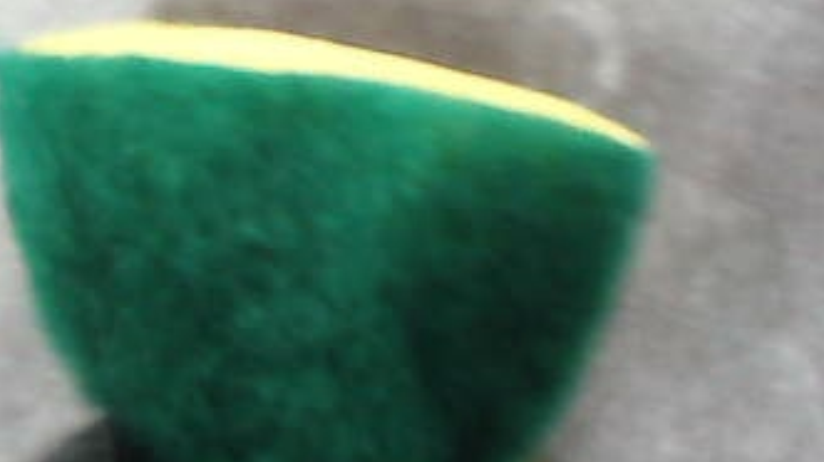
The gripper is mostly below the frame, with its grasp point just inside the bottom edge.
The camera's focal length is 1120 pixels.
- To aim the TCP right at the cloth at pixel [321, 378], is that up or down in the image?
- Up.
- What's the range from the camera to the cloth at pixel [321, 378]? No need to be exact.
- About 4in.
